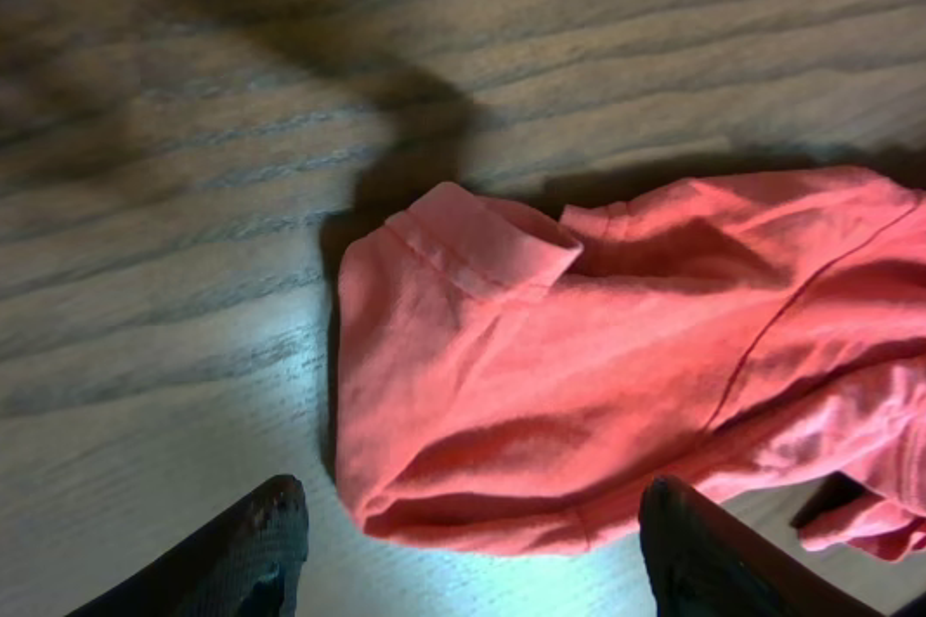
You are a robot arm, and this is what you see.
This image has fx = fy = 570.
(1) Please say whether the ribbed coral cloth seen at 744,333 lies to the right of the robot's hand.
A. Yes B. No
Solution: A. Yes
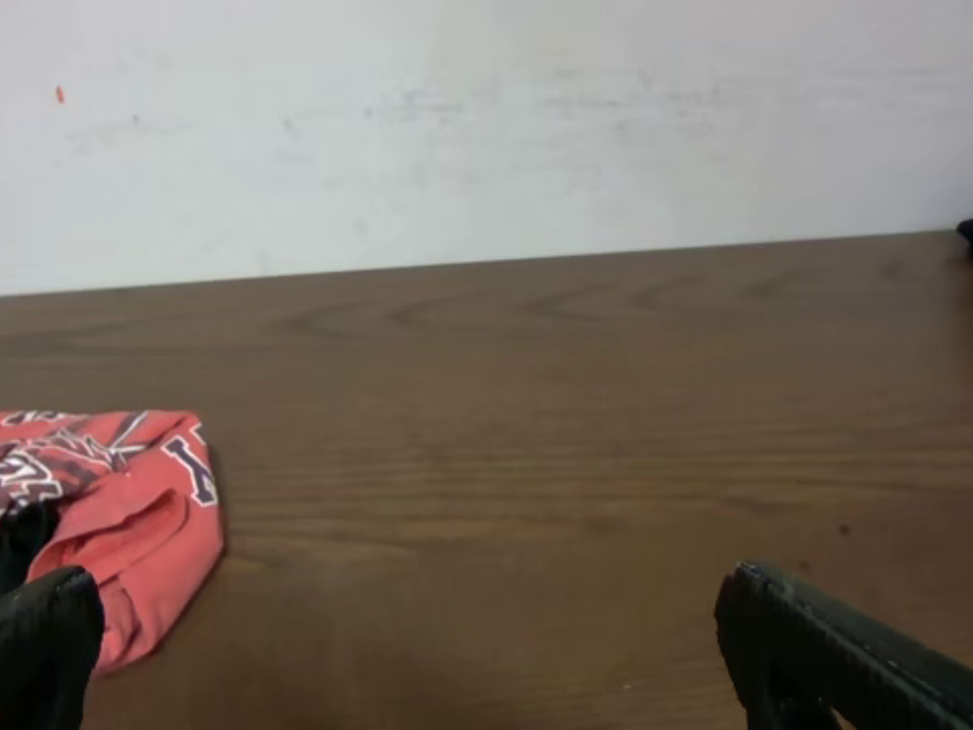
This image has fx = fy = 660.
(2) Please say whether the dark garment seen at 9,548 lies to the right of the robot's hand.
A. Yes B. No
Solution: B. No
